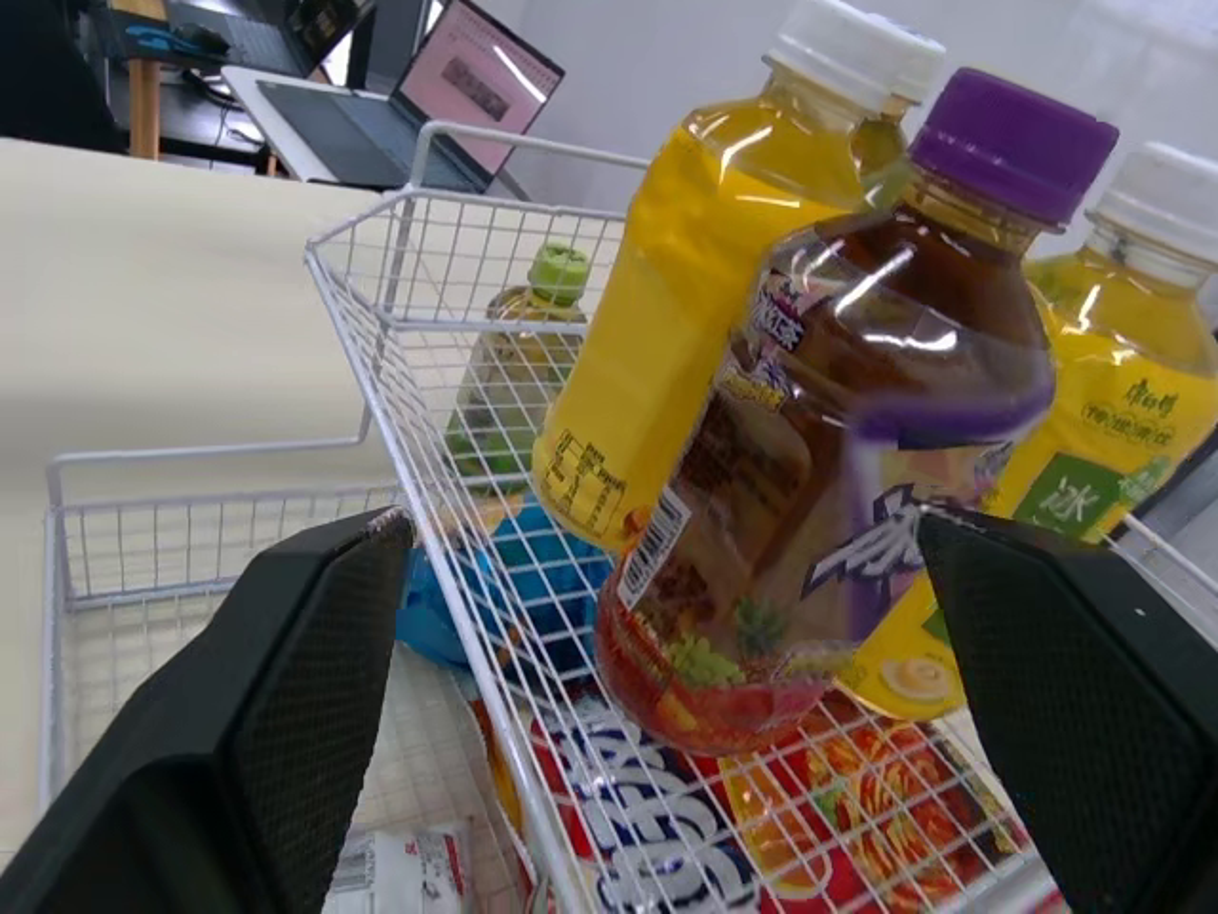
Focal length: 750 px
<question>If I crop a thin strip at a time from the right side, which of the purple-capped bottle at (882, 381) or the laptop stays in the picture longer?</question>
<answer>The laptop</answer>
<question>Measuring in pixels up from the bottom edge of the photo, is the green cap at (560, 267) at a greater height than the laptop?</question>
<answer>No</answer>
<question>Would a gripper entering from the left border of the photo reach the white cap at (1161, 195) sooner than one entering from the right border?</question>
<answer>No</answer>
<question>In OpenGL-style texture coordinates with v = 0 at the bottom of the image, which has the greater v, the green cap at (560, 267) or the laptop?</question>
<answer>The laptop</answer>
<question>Which way should the white cap at (1161, 195) be pushed to move it toward the nearest side edge of the photo, right or left?</question>
<answer>Right</answer>
<question>Measuring sideways from the purple-capped bottle at (882, 381), which edge of the frame, right or left, could a ruler reach only in the longest distance?</question>
<answer>Left</answer>
